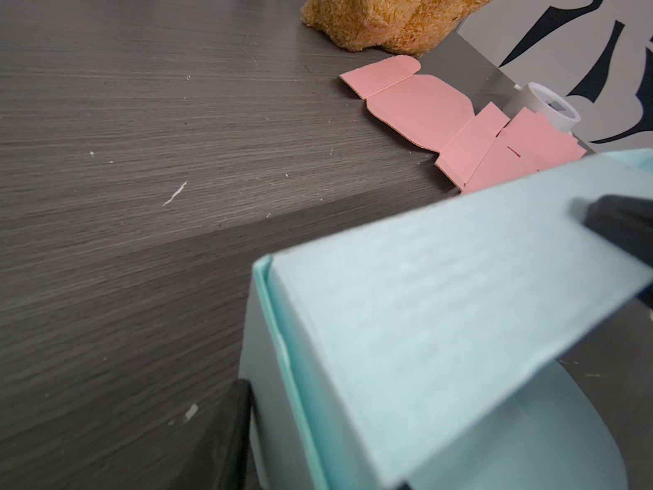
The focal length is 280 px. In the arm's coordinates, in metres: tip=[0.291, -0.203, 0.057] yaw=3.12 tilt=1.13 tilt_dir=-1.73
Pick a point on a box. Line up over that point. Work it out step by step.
Box: pixel (437, 301)
Where the gripper would land: (283, 397)
Offset right in the image ≈ 0.022 m
Offset up in the image ≈ 0.011 m
Image right, in the arm's axes = (cos(yaw), sin(yaw)) = (cos(3.12), sin(3.12)) = (-1.000, 0.022)
Image up, in the arm's axes = (-sin(yaw), cos(yaw)) = (-0.022, -1.000)
Move = offset right × image right + offset up × image up = 0.022 × (-1.000, 0.022) + 0.011 × (-0.022, -1.000) = (-0.022, -0.011) m
Target = tip + move = (0.291, -0.203) + (-0.022, -0.011) = (0.269, -0.214) m
Distance to move = √((-0.022)² + (-0.011)²) = 0.025 m
Lined up to begin with (within 0.02 m)? 0.025 ≥ 0.02, so no
